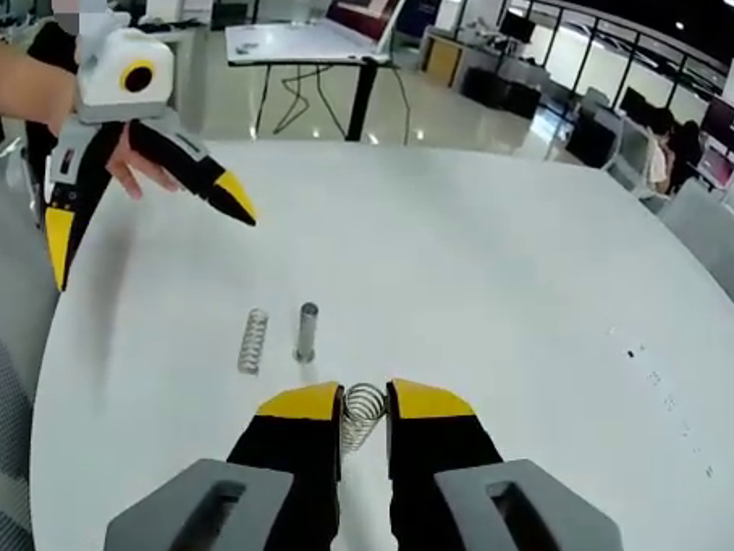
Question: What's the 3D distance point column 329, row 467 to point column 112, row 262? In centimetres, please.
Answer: Around 31.7 centimetres, point to point.

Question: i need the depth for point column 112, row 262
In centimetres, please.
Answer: The camera is 26.9 centimetres from point column 112, row 262.

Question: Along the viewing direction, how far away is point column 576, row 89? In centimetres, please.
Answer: Close to 392.0 centimetres.

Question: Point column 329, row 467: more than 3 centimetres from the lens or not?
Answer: yes

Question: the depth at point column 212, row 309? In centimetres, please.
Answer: Roughly 26.7 centimetres.

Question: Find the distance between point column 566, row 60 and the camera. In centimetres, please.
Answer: It's about 386.8 centimetres away.

